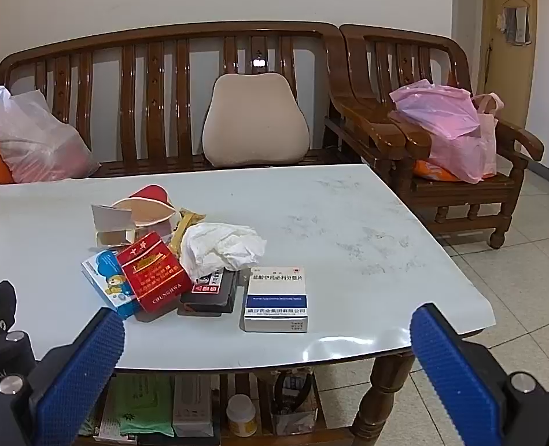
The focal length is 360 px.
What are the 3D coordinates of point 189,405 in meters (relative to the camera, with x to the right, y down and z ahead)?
(-0.145, 0.315, 0.543)

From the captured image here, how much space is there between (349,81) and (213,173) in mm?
984

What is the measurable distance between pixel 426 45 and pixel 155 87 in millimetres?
1327

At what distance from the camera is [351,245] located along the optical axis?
1.556ft

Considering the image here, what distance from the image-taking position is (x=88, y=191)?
635 mm

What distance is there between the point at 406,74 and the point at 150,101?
3.967 ft

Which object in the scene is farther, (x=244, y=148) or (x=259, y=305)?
(x=244, y=148)

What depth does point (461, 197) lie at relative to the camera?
3.938ft

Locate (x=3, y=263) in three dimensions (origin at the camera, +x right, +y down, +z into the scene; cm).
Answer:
(-40.2, 6.4, 41.4)

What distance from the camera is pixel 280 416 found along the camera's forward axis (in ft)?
1.751

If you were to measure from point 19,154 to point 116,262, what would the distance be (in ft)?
3.115

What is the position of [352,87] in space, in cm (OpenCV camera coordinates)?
(33.4, -58.1, 142.8)

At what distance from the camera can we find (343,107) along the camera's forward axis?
1.304m

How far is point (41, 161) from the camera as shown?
1020 millimetres

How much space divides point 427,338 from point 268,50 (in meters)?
1.591

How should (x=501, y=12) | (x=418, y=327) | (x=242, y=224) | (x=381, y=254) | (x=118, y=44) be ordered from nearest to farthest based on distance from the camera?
(x=418, y=327) < (x=381, y=254) < (x=242, y=224) < (x=118, y=44) < (x=501, y=12)

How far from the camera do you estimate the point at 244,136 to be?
1331mm

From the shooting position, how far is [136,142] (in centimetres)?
147.2

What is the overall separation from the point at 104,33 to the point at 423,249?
1579 mm

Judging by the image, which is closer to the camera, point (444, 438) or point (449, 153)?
point (444, 438)

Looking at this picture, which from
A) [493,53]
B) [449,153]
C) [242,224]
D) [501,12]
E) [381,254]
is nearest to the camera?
[381,254]

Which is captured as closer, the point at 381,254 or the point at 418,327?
the point at 418,327

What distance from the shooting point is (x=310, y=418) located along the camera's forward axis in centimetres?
54.6
